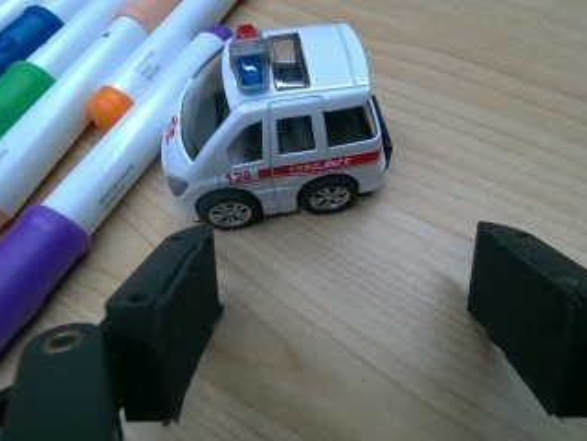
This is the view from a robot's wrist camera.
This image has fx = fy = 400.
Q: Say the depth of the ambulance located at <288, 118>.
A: 8.9 cm
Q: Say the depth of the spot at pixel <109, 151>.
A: 11.1 cm
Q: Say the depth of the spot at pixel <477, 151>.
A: 12.7 cm
